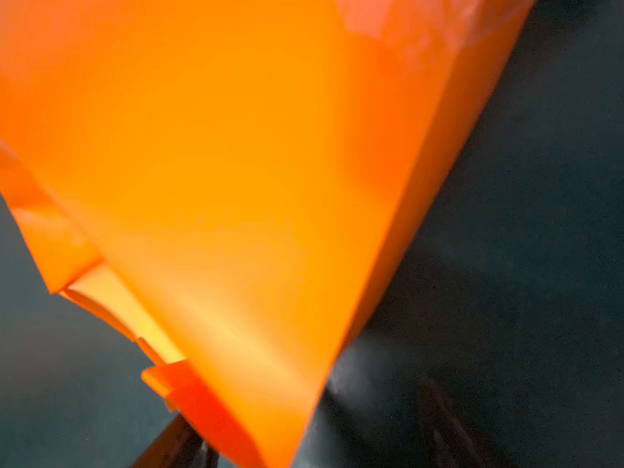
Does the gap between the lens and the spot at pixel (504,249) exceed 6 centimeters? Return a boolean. True
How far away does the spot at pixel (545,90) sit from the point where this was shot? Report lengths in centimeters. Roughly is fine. Roughly 9 centimeters.
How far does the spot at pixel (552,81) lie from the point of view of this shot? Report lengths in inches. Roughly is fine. Somewhere near 4 inches.
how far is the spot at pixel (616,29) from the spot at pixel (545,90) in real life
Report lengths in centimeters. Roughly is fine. That's roughly 3 centimeters.
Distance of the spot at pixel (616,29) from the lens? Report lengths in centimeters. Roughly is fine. 9 centimeters, roughly.
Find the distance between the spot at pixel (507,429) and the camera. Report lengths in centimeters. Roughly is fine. The depth is 9 centimeters.
